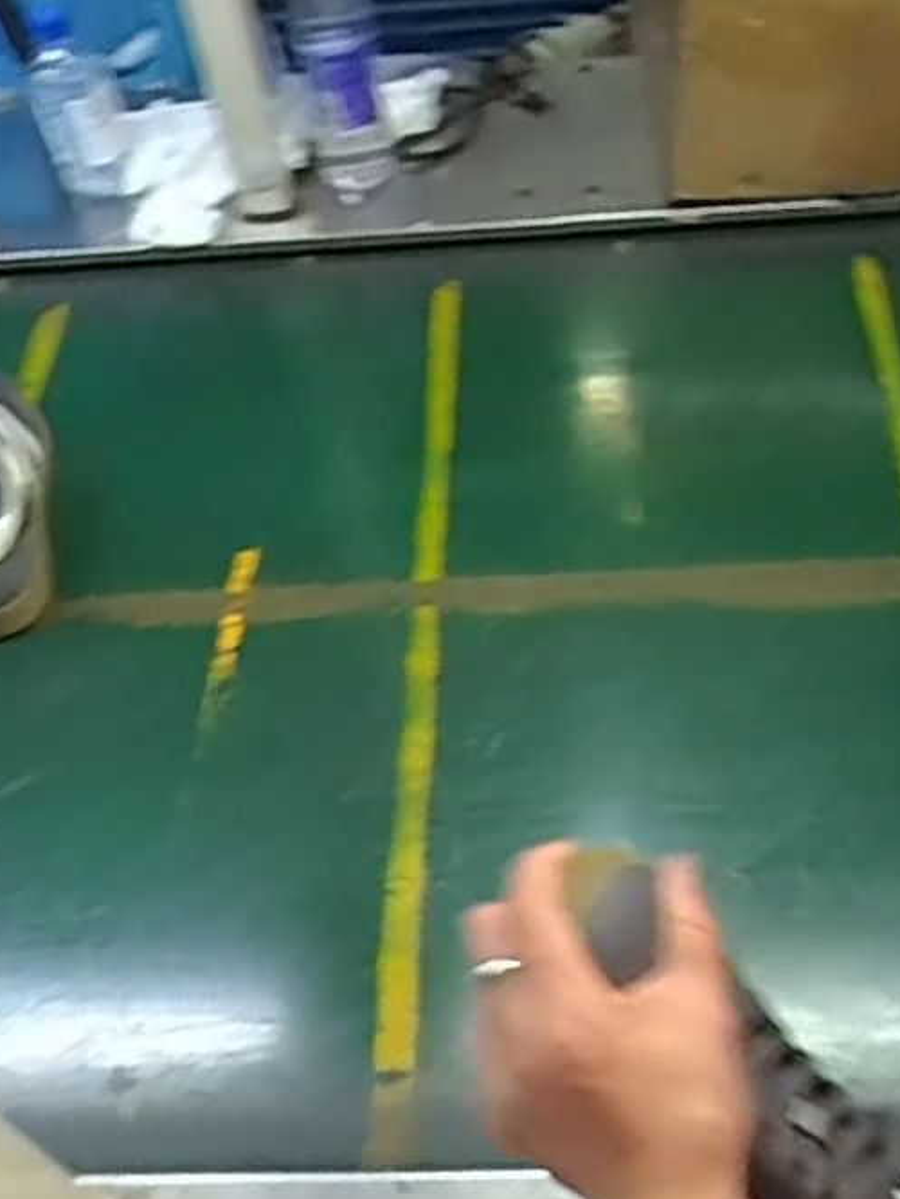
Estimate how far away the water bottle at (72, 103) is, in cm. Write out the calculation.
Edges: (42, 10), (111, 197)
Actual size ≈ 17.7 cm
Apparent size = √((111 - 42)² + (197 - 10)²) = 199 px
Focal length ≈ 1310 px
Depth = focal length · actual size / apparent size = 1310 · 17.7 / 199 = 116.5 cm
